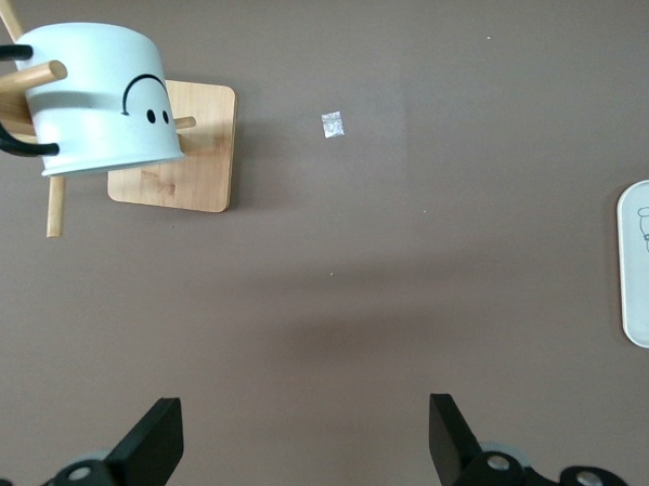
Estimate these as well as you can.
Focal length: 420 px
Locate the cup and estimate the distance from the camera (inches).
[99, 96], 10.5 in

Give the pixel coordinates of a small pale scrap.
[332, 125]

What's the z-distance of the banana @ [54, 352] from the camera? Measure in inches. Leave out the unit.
no banana in this image

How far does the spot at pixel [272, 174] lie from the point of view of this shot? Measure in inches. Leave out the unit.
21.6

